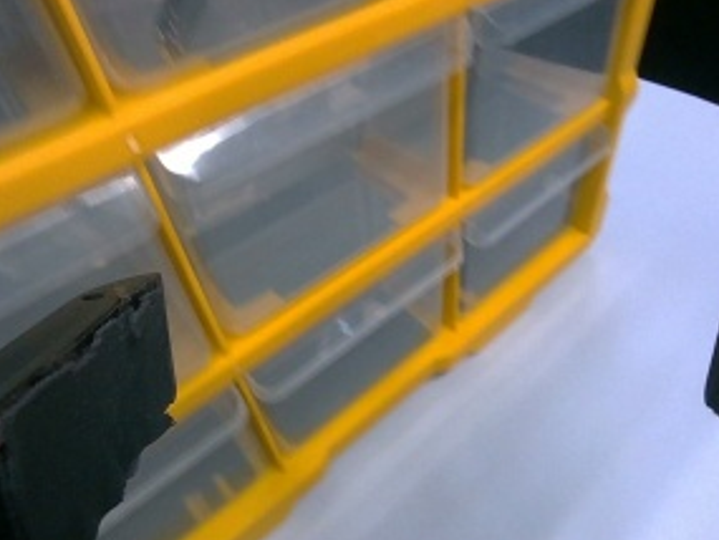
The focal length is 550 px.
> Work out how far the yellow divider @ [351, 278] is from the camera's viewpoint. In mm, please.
about 222 mm
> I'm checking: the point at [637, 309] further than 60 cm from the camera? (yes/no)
no
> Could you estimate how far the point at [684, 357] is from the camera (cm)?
about 31.3 cm
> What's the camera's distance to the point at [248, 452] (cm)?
about 24.2 cm
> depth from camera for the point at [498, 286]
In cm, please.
about 32.7 cm
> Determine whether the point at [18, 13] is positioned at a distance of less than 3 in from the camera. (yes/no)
no
